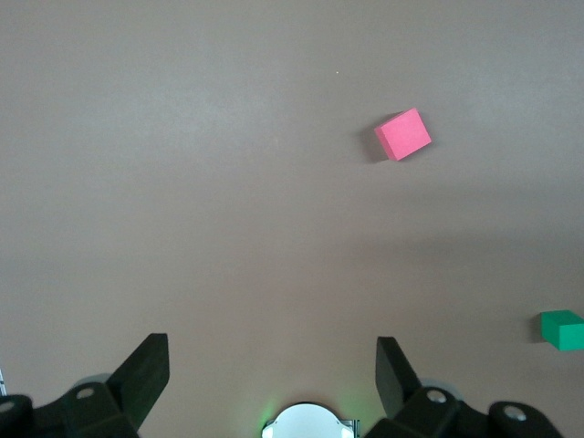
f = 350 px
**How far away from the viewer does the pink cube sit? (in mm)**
544 millimeters

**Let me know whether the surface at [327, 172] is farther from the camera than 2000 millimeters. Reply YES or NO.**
NO

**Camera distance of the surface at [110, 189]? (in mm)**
647 millimeters

